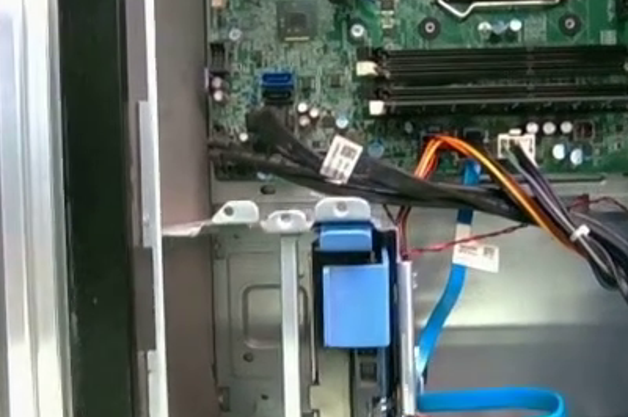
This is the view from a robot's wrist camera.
Q: Depth reading at the blue latch at (357, 301)? Answer in m.
A: 0.199
Q: Any idea how wide the blue latch at (357, 301) is? Answer in m.
A: 0.021
Q: So how long's the blue latch at (357, 301)? Answer in m.
A: 0.040
